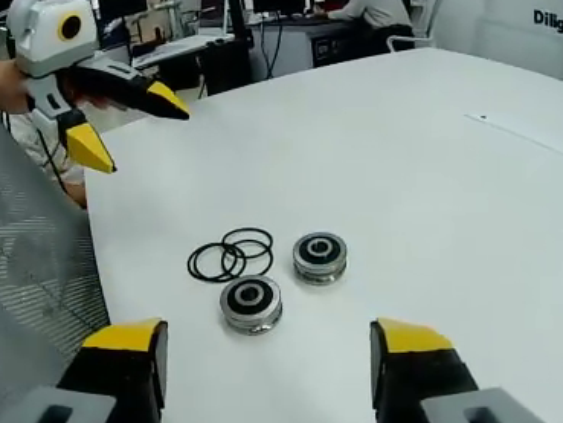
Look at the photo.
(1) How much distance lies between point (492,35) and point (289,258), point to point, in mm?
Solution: 1525 millimeters
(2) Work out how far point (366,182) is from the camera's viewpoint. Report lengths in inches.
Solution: 13.6 inches
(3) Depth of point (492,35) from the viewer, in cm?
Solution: 109.5 centimeters
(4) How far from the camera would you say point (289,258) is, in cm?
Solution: 26.6 centimeters
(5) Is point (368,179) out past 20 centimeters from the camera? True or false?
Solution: True
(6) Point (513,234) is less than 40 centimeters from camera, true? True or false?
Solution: True
